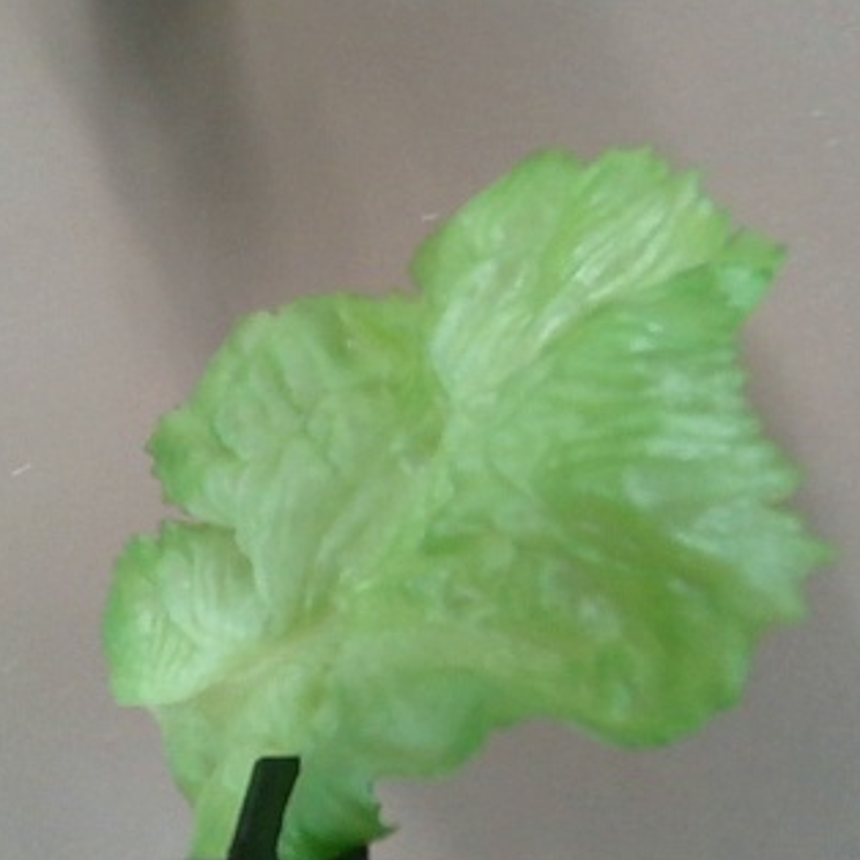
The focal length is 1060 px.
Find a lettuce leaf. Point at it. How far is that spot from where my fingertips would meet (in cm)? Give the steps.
Where the fingertips would meet: at (317, 826), depth ≈ 16.4 cm
Lettuce leaf: at (477, 516), depth ≈ 14.4 cm
Forward = object depth − fingertip depth = 14.4 − 16.4 = -2.0 cm
Right of the fingertips ≈ 2.3 cm
Down from the fingertips ≈ -4.9 cm
Distance = √(forward² + right² + down²) = √((-2.0)² + 2.3² + (-4.9)²) = 5.8 cm
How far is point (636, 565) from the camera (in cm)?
13.8
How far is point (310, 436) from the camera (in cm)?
15.3
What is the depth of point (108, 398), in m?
0.33
